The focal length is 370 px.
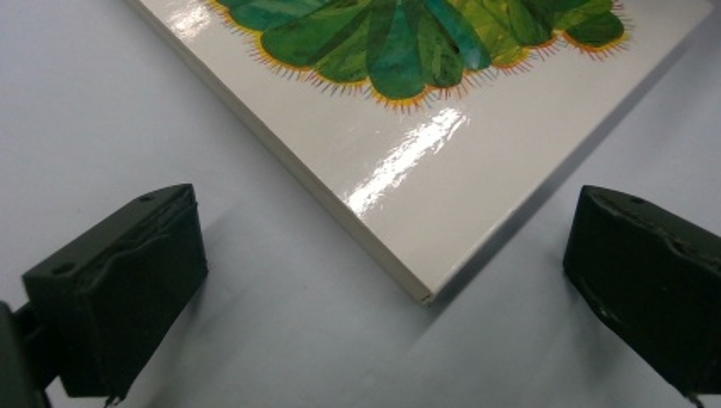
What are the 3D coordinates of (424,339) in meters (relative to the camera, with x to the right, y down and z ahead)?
(0.016, 0.034, 0.091)

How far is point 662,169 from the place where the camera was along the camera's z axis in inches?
4.34

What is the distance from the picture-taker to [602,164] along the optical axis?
0.110 metres

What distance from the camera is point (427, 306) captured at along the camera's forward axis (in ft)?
0.306

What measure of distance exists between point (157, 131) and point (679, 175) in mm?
158

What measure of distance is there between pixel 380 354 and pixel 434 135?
54 millimetres

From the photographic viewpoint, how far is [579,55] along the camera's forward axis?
0.095 metres

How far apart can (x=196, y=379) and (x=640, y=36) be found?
0.146 m

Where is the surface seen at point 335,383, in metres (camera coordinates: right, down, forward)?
(-0.005, 0.042, 0.086)

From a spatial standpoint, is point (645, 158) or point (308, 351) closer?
point (308, 351)

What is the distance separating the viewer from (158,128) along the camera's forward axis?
0.113 meters

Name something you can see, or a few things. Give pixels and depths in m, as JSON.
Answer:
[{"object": "glossy white caterpillar board book", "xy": [408, 162], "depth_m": 0.082}]

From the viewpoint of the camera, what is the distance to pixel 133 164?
108mm

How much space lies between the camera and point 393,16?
101mm

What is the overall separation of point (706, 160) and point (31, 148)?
0.669ft

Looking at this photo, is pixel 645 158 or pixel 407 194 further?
pixel 645 158

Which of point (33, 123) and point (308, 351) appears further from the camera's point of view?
point (33, 123)

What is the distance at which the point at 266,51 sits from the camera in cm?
9.1
